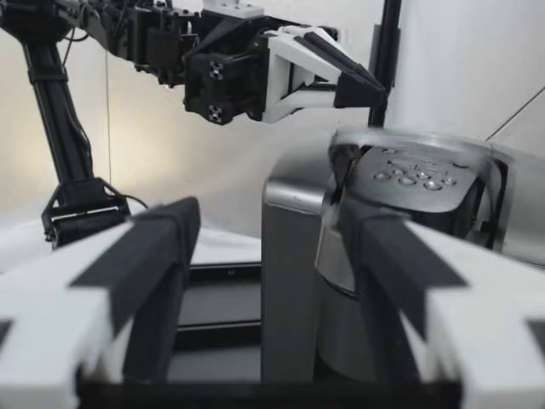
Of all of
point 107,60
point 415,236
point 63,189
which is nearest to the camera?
point 415,236

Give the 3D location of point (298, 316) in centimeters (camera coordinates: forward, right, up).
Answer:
(44.8, 2.3, -8.6)

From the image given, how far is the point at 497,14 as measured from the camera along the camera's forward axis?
81.7 centimetres

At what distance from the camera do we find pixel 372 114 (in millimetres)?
886

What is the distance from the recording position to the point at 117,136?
991 millimetres

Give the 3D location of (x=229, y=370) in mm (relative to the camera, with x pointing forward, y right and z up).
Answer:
(647, -48, -189)

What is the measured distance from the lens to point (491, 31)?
82.7 centimetres

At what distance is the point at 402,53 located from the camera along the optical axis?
85.5 centimetres

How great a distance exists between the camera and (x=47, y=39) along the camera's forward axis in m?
0.567

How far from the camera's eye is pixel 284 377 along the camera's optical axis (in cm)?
48.0

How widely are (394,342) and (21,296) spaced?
0.064 m

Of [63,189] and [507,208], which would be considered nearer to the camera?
[507,208]

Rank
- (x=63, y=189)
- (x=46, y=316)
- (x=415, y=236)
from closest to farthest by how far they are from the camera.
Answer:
(x=46, y=316)
(x=415, y=236)
(x=63, y=189)

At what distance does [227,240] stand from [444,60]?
1.546ft

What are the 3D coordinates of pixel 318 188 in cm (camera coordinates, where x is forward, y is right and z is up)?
(41.0, 3.6, 1.8)

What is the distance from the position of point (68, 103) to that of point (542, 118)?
0.707 meters

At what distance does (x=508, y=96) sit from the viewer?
858 mm

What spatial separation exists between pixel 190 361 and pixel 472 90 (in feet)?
1.959

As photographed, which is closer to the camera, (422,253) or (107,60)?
(422,253)

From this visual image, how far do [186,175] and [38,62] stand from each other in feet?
1.451

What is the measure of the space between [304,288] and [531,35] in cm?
62.8

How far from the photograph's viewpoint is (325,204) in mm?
407

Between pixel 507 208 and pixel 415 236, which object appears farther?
pixel 507 208
